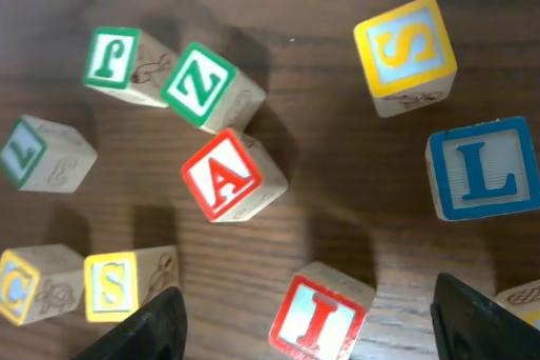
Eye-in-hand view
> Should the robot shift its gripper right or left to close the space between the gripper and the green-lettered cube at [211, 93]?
left
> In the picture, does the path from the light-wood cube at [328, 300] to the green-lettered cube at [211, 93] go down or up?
up
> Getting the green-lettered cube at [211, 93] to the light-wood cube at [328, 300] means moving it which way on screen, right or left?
right
